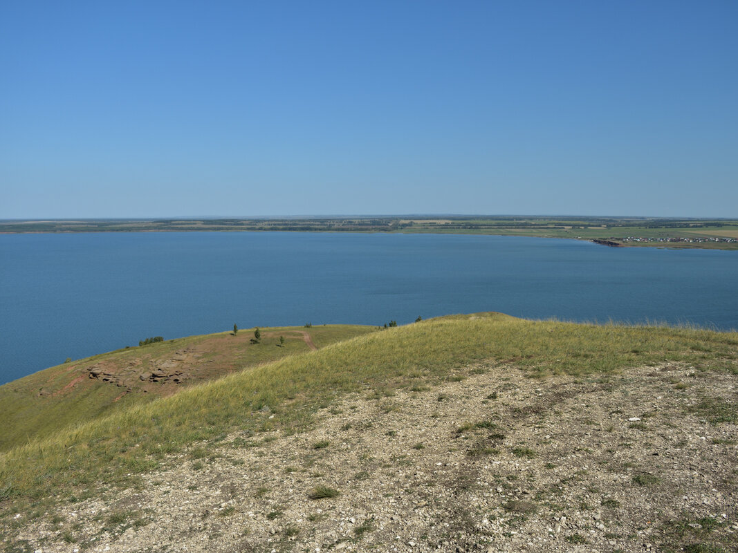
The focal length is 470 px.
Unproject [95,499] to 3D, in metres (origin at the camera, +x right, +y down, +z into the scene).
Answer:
(-6.35, 5.19, 10.91)

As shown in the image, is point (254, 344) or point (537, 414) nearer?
point (537, 414)

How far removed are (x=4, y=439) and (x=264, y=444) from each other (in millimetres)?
25752

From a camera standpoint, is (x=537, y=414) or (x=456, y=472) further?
(x=537, y=414)

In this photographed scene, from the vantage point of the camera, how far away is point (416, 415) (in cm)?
1540

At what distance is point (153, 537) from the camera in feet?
30.4

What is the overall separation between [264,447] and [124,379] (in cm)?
2531

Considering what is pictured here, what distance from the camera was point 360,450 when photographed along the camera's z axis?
12853 mm

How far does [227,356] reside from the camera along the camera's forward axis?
36.4 m

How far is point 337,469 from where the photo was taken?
11.7 metres

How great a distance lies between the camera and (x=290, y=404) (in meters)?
17.7

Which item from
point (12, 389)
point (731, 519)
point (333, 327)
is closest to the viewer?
point (731, 519)

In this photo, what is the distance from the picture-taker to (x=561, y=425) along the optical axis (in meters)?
13.5

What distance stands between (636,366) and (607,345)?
3811mm

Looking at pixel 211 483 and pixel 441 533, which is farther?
pixel 211 483

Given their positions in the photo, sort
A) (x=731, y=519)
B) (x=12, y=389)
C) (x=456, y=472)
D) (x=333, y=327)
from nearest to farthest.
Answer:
(x=731, y=519)
(x=456, y=472)
(x=12, y=389)
(x=333, y=327)

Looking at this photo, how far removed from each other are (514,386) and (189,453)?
11.4 metres

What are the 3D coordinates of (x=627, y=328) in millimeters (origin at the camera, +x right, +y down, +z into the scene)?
(15331, 3133, 27839)

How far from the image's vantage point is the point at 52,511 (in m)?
10.4

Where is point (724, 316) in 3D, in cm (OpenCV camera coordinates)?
(5976, 679, 7893)

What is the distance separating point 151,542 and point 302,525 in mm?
2912

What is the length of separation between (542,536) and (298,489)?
5337 millimetres

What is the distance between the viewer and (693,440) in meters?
11.8
